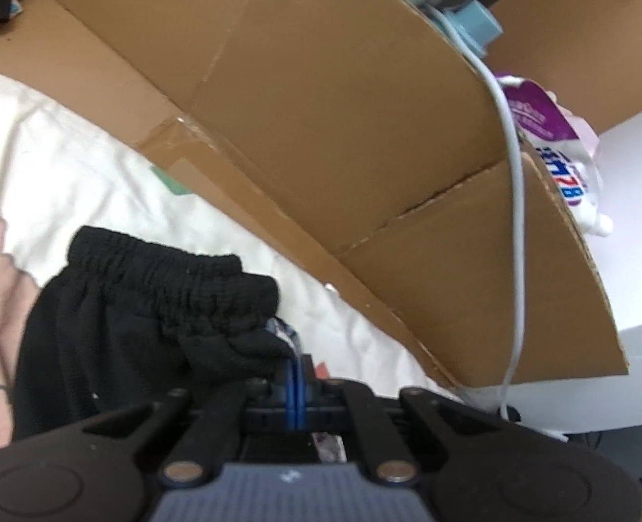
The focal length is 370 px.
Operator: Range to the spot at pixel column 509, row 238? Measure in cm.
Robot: Estimated at 23.2 cm.
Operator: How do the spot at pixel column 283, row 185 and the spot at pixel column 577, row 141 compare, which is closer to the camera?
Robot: The spot at pixel column 577, row 141 sits closer.
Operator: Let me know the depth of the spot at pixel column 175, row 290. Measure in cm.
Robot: The camera is 15.4 cm from the spot at pixel column 175, row 290.
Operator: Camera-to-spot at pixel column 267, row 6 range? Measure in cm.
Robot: Looks like 21.3 cm.
